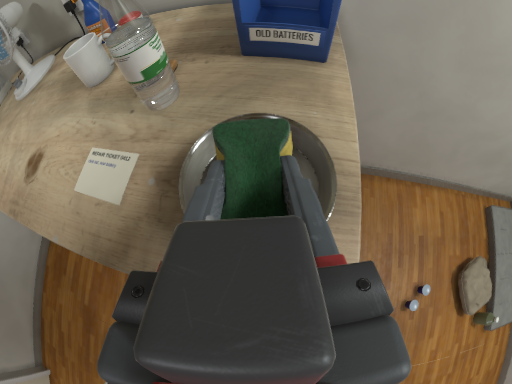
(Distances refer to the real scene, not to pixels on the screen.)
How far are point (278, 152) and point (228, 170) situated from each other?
0.121 ft

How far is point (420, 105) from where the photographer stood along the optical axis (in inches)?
24.61

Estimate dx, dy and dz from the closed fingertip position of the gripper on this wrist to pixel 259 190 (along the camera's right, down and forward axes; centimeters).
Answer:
(0.4, 1.7, -1.7)

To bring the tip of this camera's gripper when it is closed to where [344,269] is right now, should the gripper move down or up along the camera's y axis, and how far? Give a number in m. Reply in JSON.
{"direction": "down", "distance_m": 0.042}

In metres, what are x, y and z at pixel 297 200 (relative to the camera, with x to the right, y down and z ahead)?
(0.021, 0.004, 0.112)

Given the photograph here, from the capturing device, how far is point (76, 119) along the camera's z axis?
31.4 cm

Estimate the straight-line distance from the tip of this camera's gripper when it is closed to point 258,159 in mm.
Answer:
12

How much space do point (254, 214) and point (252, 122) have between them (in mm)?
74

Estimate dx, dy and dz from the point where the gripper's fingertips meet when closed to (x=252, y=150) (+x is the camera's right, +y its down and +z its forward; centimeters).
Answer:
(-0.1, -1.2, -0.7)

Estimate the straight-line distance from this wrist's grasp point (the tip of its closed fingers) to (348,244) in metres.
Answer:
0.13

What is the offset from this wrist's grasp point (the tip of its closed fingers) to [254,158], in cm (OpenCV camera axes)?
(0.1, -0.5, -0.9)

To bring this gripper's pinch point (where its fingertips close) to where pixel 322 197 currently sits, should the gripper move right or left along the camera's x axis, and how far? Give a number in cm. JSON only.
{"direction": "right", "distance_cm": 6.8}

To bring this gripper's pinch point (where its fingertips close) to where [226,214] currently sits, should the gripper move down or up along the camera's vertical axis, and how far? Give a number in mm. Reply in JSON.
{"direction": "down", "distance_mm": 33}

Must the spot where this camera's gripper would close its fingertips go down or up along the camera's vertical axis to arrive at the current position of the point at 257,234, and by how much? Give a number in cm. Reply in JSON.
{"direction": "down", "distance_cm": 2.7}

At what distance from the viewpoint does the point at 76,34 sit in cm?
47.5

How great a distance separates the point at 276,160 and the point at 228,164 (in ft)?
0.11

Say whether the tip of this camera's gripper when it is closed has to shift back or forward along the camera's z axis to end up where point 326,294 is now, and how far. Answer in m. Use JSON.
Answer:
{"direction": "back", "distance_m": 0.113}

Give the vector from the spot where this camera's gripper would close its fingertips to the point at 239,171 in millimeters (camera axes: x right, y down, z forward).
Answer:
(-10, 4, -14)

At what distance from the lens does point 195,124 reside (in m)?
0.28

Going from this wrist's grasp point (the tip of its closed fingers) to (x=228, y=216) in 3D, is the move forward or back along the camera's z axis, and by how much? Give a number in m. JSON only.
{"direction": "back", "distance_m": 0.024}
